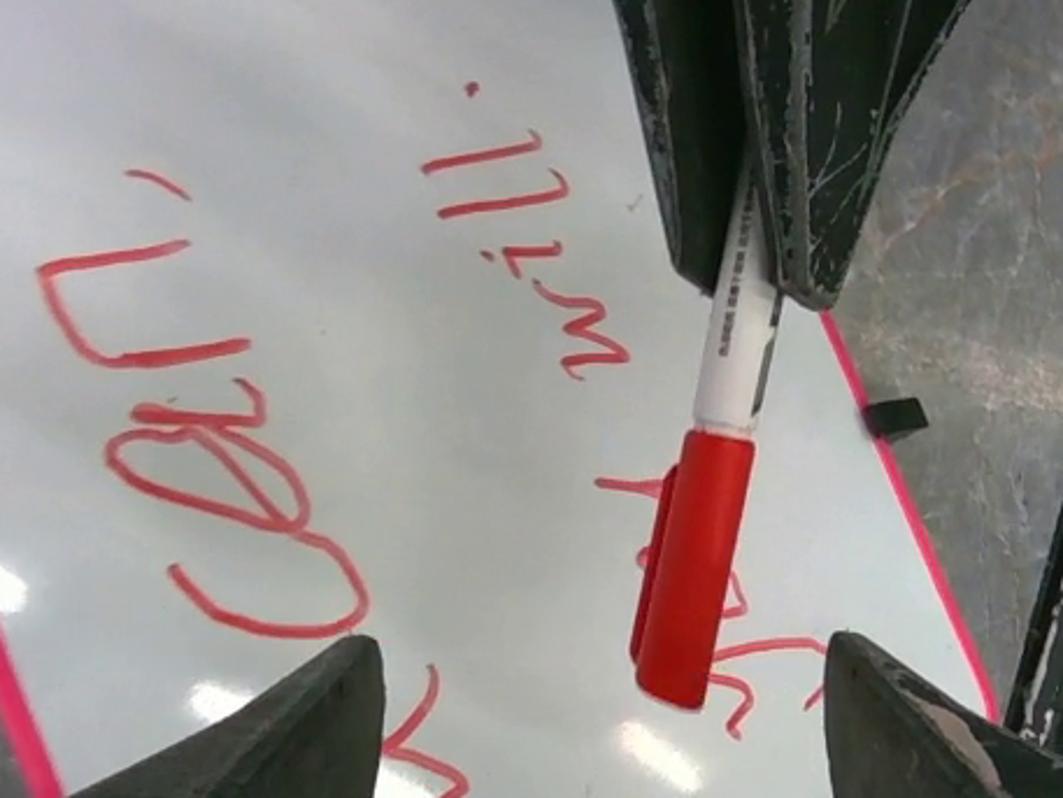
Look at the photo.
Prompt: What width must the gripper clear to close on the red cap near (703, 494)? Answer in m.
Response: 0.013 meters

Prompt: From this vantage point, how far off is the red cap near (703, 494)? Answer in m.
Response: 0.148 meters

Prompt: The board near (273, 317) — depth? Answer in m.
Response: 0.269 meters

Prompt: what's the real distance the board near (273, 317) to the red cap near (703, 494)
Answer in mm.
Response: 168 millimeters

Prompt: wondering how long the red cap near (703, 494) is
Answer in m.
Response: 0.040 meters

